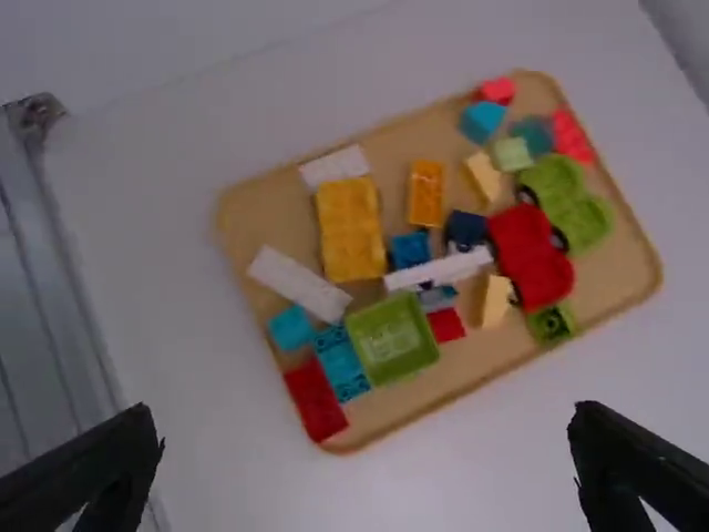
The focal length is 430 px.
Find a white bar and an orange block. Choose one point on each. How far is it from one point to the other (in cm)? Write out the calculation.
White bar: pixel (440, 269), depth ≈ 37.5 cm
Orange block: pixel (427, 196), depth ≈ 40.9 cm
Difference across the image ≈ 6.9 cm
Depth difference = 40.9 - 37.5 = 3.4 cm
Total distance = √(difference across the image² + depth difference²) = √(6.9² + 3.4²) = 7.7 cm
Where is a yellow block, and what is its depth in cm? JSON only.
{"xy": [351, 232], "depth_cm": 39.2}
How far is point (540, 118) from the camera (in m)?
0.44
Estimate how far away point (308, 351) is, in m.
0.39
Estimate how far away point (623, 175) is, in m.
0.46
